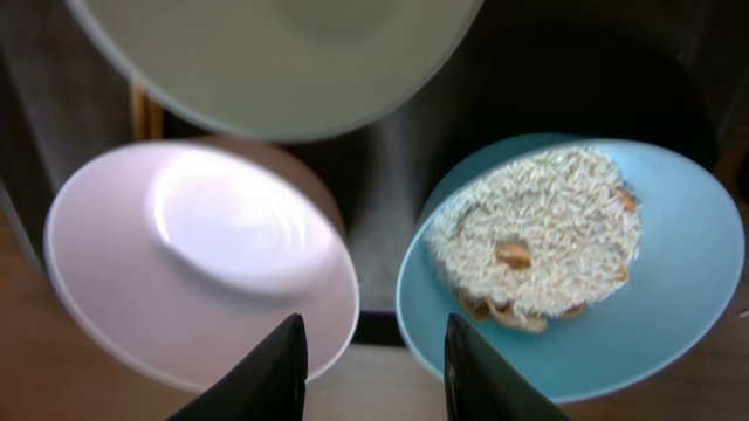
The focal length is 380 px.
How far above or below the gripper's pointing line is the light blue bowl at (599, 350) in the wrist camera image in millimeters? A rough figure will do. Format: JSON Count up as positive.
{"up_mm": -52}
So is the light blue bowl left of the fingers, or right of them? Format: JSON
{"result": "right"}
Determine the axial distance between the fingertips and the light blue bowl. Measure in millimeters. A rough figure will do. Format: JSON
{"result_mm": 51}
